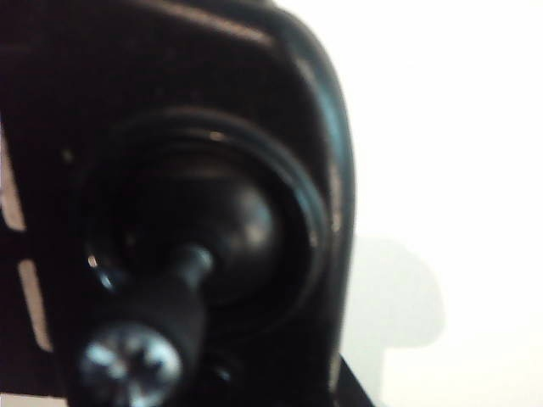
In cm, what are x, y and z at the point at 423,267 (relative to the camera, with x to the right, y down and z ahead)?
(3.6, 1.6, 9.5)

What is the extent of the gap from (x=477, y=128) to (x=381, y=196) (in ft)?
0.077

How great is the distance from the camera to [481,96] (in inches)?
3.03

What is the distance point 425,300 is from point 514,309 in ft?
0.075

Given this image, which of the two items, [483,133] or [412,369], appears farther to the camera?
[412,369]

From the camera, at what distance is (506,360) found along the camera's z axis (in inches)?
4.19

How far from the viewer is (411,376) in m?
0.111

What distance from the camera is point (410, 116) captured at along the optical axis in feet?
0.260

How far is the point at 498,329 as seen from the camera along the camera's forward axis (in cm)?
10.2

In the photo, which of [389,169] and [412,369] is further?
[412,369]

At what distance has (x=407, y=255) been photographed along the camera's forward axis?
0.308 feet

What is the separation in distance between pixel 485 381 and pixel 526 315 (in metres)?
0.024

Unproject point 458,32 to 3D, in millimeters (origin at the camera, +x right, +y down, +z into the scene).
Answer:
(34, -32, 72)

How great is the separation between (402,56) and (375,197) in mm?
30

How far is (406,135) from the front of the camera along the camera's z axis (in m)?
0.081

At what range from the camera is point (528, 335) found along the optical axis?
103 millimetres

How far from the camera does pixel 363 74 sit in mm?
77

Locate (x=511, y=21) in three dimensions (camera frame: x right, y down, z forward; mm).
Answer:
(43, -33, 71)
